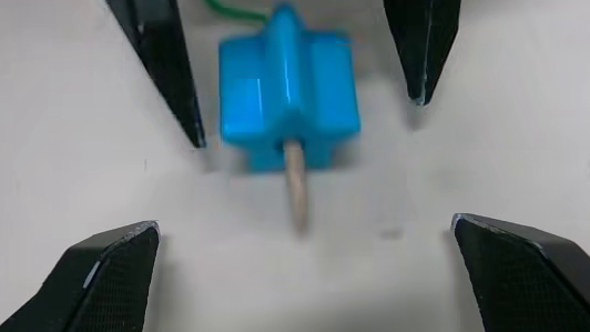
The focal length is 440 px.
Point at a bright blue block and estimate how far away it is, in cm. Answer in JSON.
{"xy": [288, 86], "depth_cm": 9.1}
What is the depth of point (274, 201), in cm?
11.4
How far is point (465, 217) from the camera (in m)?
0.101
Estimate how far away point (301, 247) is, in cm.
10.9
